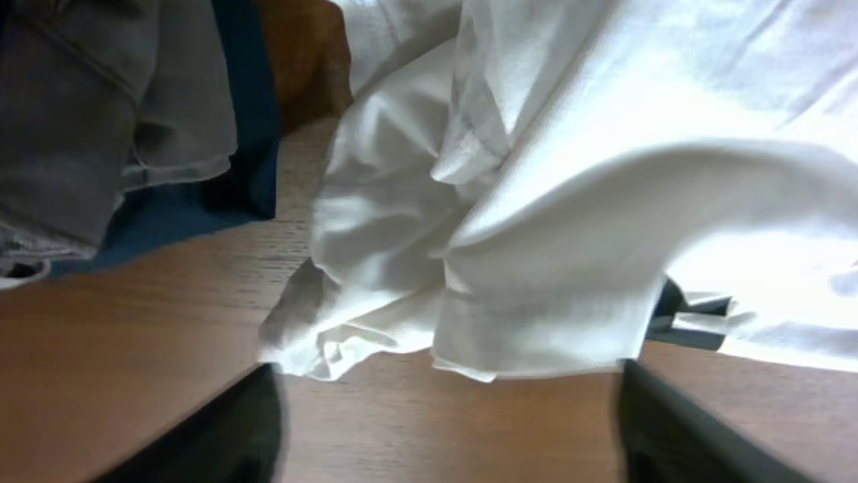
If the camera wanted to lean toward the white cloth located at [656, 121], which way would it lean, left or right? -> right
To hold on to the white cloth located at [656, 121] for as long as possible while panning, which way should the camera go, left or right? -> right
